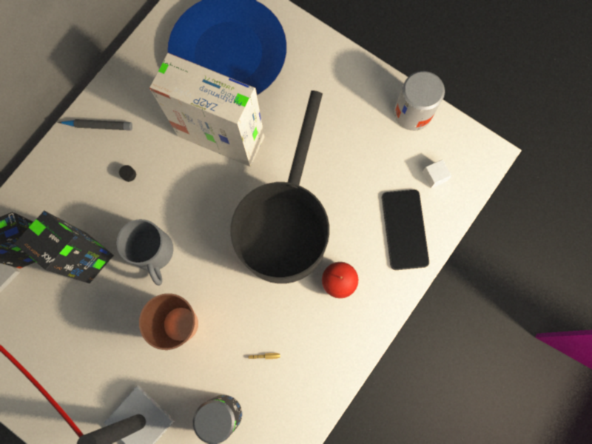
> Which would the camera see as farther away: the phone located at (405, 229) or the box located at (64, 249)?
Of the phone located at (405, 229) and the box located at (64, 249), the more distant from the viewpoint is the phone.
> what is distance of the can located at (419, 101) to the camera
The can located at (419, 101) sits 104.0 cm from the camera.
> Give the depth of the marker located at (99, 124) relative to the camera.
The marker located at (99, 124) lies at roughly 113.9 cm from the camera.
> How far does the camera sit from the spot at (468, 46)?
The estimated depth of the spot at (468, 46) from the camera is 198.4 cm.
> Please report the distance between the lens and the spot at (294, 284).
Seen from the camera, the spot at (294, 284) lies at a depth of 108.5 cm.
